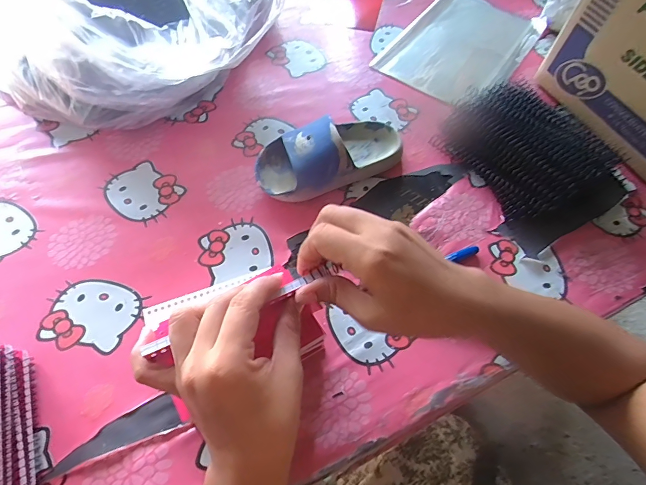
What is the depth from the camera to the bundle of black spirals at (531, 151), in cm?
44.3
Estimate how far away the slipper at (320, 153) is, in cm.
43.5
